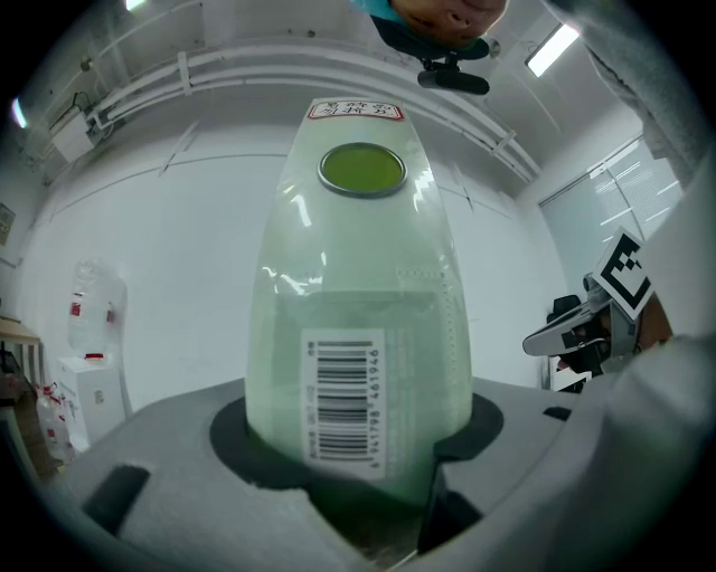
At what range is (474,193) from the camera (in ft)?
4.652

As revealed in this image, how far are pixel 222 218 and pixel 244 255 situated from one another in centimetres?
26.6

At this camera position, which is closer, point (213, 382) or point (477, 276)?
point (213, 382)

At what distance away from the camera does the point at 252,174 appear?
801 mm

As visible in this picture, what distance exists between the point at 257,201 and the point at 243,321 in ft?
2.029

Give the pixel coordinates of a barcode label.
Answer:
(348, 403)

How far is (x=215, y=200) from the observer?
0.703 metres

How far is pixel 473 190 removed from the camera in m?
1.436

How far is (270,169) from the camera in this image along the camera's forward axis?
842 mm

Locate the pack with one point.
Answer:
(358, 314)

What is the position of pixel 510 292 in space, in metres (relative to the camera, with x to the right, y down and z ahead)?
(1.316, 0.061, 1.164)

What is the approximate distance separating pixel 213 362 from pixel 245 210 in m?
0.739

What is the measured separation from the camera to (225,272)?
64.5 cm

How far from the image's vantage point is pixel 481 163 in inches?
71.58

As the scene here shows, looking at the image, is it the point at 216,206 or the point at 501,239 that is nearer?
the point at 216,206

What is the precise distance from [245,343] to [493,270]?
169.4cm

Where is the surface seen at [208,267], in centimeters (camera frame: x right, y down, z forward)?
(-68.5, -8.1, 62.5)

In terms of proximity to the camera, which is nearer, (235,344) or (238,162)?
(235,344)

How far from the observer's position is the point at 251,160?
32.47 inches
